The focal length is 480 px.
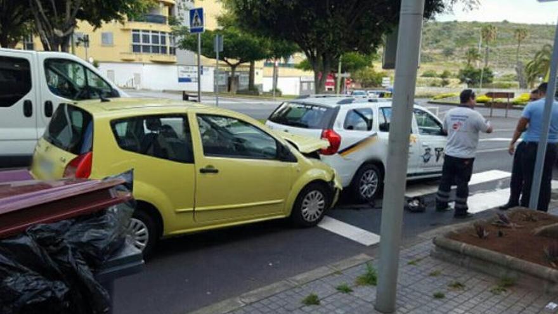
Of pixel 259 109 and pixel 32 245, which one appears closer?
pixel 32 245

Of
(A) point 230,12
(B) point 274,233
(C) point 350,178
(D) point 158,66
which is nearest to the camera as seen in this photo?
(B) point 274,233

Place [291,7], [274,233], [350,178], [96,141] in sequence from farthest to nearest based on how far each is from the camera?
[291,7], [350,178], [274,233], [96,141]

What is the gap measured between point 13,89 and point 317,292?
235 inches

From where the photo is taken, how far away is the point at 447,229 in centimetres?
566

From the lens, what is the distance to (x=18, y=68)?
7484 mm

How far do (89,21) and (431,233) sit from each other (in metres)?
13.9

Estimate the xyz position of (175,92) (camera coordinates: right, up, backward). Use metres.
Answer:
(-10.53, 6.50, -49.22)

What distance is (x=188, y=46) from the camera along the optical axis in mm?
45500

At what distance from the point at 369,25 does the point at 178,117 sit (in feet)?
29.3

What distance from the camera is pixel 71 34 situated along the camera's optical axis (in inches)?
531

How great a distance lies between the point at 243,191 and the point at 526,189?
401cm

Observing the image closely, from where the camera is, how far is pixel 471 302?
3.95 m

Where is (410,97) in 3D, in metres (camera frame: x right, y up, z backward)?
(0.90, 0.41, -3.30)

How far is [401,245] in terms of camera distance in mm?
5391

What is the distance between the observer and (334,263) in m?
4.79

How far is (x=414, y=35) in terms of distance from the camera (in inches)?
126

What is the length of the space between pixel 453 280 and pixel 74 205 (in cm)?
333

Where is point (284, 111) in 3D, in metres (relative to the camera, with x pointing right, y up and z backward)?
(0.09, 0.74, -7.82)

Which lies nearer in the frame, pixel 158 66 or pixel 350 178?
pixel 350 178

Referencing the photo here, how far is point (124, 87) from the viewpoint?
5525 centimetres

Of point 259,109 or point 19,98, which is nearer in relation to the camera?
point 19,98

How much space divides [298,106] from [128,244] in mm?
5239
